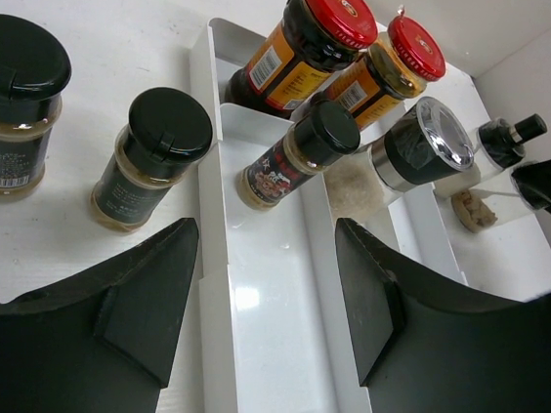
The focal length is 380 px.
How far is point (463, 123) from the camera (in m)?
0.67
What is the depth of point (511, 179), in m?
0.45
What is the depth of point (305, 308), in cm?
30.1
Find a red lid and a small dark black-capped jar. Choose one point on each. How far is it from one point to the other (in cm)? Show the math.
Red lid: at (335, 3), depth ≈ 26.2 cm
Small dark black-capped jar: at (326, 135), depth ≈ 23.7 cm
Offset across the image ≈ 9.5 cm
Depth offset = 26.2 - 23.7 = 2.5 cm
Distance = √(offset across the image² + depth offset²) = √(9.5² + 2.5²) = 9.8 cm
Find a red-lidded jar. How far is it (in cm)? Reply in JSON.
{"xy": [319, 36], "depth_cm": 26.2}
